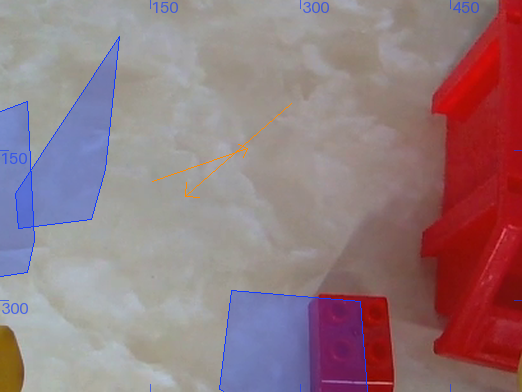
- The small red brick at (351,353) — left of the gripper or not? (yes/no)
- no
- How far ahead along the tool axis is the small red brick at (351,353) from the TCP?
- about 8.4 cm
